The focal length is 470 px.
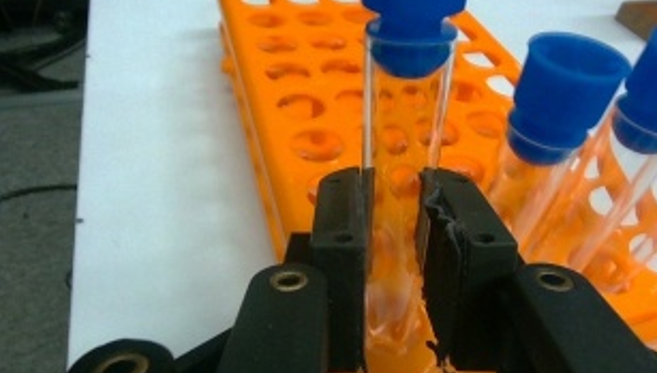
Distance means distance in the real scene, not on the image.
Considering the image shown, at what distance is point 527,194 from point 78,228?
6.78 inches

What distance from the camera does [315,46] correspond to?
0.697ft

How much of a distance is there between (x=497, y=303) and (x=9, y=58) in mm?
1441

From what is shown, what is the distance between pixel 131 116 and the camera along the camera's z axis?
0.24 meters

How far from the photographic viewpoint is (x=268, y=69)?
190mm

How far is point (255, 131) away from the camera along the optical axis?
16.9cm

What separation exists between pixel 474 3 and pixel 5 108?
48.51 inches

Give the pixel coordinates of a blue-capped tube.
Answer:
[405, 140]

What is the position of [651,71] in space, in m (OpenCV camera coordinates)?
(0.057, -0.020, 0.079)

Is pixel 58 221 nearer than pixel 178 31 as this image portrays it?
No

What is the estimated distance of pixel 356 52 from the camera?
0.20 m

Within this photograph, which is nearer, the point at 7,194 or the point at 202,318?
the point at 202,318

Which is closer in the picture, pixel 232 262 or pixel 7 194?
pixel 232 262

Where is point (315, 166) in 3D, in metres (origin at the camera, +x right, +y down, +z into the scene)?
(-0.004, -0.007, 0.152)

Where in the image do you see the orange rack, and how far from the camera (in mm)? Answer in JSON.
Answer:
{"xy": [324, 76], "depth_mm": 189}

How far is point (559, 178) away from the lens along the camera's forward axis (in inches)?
3.54

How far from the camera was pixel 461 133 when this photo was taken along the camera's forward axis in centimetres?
17.0

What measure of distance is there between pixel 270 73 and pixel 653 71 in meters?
0.14

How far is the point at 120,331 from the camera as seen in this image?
0.526 feet
